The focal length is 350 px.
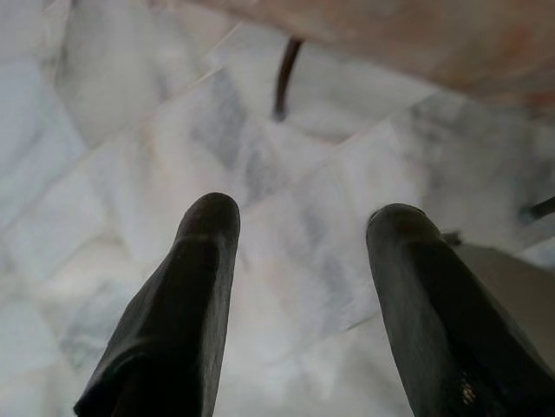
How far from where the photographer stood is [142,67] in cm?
74.2

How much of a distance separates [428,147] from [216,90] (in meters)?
0.412

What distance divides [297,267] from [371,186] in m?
0.203

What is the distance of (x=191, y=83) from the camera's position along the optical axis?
69.9 cm

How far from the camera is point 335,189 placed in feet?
2.123

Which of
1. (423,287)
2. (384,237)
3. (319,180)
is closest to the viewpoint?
(423,287)

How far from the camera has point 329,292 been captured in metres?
0.655

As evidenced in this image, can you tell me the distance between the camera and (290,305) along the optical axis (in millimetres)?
670

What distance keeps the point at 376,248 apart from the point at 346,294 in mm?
580

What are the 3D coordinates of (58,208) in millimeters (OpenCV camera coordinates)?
(-495, -4, 785)

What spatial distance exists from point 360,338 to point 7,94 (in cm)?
94.4

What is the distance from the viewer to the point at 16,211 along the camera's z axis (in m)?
0.805

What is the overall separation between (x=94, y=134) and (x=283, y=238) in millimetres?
478

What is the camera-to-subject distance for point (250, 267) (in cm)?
68.1

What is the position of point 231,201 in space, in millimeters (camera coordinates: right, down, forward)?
(-16, -2, 116)

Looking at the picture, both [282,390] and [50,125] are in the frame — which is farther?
[50,125]

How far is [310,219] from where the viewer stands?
658mm

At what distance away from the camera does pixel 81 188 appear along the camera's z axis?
774mm

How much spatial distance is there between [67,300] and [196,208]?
2.761 feet

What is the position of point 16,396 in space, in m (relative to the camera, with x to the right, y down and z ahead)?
(-0.606, 0.430, 0.811)

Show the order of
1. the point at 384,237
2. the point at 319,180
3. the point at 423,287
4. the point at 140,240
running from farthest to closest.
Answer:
the point at 140,240
the point at 319,180
the point at 384,237
the point at 423,287

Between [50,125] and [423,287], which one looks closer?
[423,287]

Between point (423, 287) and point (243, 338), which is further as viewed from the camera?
point (243, 338)
